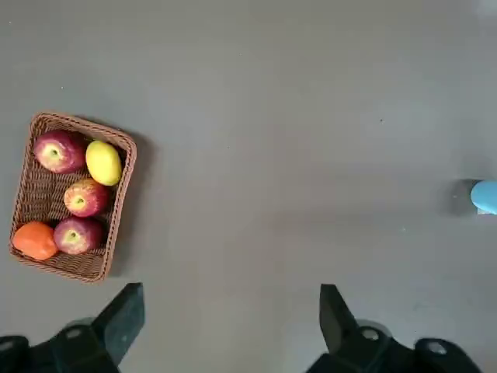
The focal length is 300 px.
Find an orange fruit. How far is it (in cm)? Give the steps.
Position in the image: (34, 240)
Edges: (29, 256), (45, 224)
Span in the image = √((45 − 29)² + (256 − 224)²) = 36 px
True span ≈ 6.7 cm
Depth = focal length × true span / span in the image = 300 × 6.7 / 36 = 55.8 cm
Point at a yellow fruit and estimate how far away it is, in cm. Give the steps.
Position in the image: (104, 162)
Edges: (104, 142), (104, 185)
Span in the image = 185 − 142 = 43 px
True span ≈ 7.9 cm
Depth = focal length × true span / span in the image = 300 × 7.9 / 43 = 55.1 cm
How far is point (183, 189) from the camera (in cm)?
61.1
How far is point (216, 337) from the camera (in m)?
0.656
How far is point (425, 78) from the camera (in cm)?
57.3
